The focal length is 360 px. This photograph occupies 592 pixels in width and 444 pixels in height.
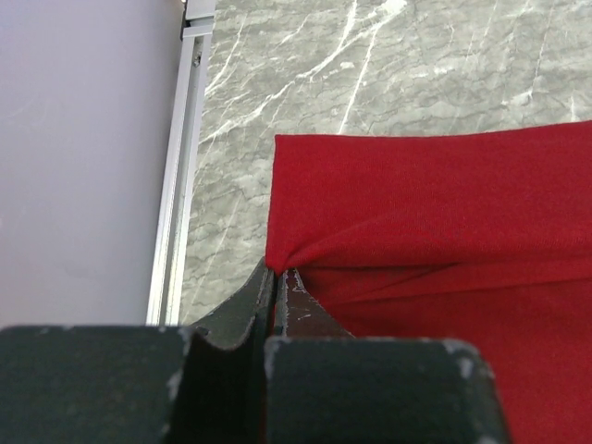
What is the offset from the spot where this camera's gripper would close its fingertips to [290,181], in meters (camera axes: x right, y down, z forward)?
(0.004, -0.039, 0.033)

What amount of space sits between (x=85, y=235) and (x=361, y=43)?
217 millimetres

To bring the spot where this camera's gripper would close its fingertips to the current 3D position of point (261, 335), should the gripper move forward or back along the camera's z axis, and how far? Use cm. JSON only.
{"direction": "back", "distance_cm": 7.3}

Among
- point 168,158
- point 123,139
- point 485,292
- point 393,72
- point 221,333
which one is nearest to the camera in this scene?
point 221,333

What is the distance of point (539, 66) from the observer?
0.684 ft

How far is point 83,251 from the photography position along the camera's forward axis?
223mm

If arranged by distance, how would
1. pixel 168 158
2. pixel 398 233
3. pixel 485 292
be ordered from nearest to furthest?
pixel 398 233
pixel 485 292
pixel 168 158

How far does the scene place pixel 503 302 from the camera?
0.179m

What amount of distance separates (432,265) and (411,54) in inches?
5.51

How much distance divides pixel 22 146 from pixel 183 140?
11.0cm

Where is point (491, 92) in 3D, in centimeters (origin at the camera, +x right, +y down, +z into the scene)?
(11.6, -7.8, 21.2)

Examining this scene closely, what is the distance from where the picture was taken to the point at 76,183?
0.717ft

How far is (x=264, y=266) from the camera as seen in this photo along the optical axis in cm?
13.1

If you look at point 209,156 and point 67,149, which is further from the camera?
point 209,156

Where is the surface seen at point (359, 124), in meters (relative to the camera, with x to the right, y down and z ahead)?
(0.041, -0.063, 0.227)

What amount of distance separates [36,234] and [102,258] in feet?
0.159

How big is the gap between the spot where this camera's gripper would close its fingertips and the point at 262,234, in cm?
7.9

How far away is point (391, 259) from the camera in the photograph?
16.0 centimetres

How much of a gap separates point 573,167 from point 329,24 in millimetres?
174

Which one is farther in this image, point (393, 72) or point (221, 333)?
point (393, 72)

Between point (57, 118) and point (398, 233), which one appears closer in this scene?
point (398, 233)

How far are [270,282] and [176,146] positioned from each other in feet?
0.654

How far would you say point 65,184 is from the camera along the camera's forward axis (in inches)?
8.32

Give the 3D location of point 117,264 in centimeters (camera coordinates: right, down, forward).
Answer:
(-12.3, 2.8, 24.9)

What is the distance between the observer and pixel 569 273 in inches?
6.87

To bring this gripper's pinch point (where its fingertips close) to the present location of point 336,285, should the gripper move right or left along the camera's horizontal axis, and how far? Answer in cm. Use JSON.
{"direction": "right", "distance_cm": 2.6}

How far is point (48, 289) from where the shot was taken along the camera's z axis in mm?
200
